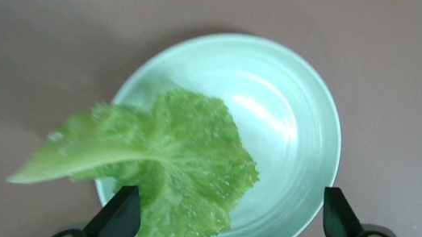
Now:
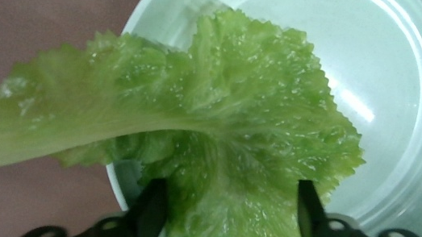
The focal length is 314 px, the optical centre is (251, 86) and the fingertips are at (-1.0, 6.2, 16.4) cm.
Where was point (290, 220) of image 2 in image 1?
[209, 215]
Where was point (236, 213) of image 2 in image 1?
[175, 212]
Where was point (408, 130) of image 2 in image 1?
[288, 158]
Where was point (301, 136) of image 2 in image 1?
[217, 163]
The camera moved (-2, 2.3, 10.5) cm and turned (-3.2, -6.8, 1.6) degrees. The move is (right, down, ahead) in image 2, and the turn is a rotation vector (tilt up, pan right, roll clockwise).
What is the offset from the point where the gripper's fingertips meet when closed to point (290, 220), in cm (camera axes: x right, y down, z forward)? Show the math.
In image 1: (209, 215)
Lens distortion: small
Without the rotation = (209, 215) rotated by (3.2, 6.8, -1.6) degrees = (250, 195)
Shift in x = 250 - 290 = -40 px
Pixels from centre = 250 - 251 = -1 px
Depth = (focal length * move right - pixels from centre * move ahead) / shift = (314 * (-2) - (-1) * 10.5) / (-40) = (-628 - (-10.5)) / (-40) = -617.5 / (-40) = 15.4 cm
Right of the camera = (x - centre x) * depth / focal length = (290 - 251) * 15.4 / 314 = 1.9 cm
Down from the camera = (y - centre y) * depth / focal length = (220 - 86) * 15.4 / 314 = 6.6 cm
From the fingertips = (right, down, depth) - fingertips = (1.9, 6.6, 15.4) - (-1.0, 6.2, 16.4) = (2.9, 0.4, -1.0) cm
Between the fingers? maybe
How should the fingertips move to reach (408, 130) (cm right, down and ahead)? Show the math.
In image 1: (288, 158)
Lens distortion: small
Without the rotation = (288, 158) rotated by (3.2, 6.8, -1.6) degrees = (328, 139)
Shift in x = 328 - 408 = -80 px
Pixels from centre = 328 - 251 = 77 px
Depth = (focal length * move right - pixels from centre * move ahead) / shift = (314 * (-2) - 77 * 10.5) / (-80) = (-628 - 808.5) / (-80) = -1436.5 / (-80) = 18.0 cm
Right of the camera = (x - centre x) * depth / focal length = (408 - 251) * 18.0 / 314 = 9.0 cm
Down from the camera = (y - centre y) * depth / focal length = (130 - 86) * 18.0 / 314 = 2.5 cm
From the fingertips = (right, down, depth) - fingertips = (9.0, 2.5, 18.0) - (-1.0, 6.2, 16.4) = (10.0, -3.7, 1.6) cm
Between the fingers? no
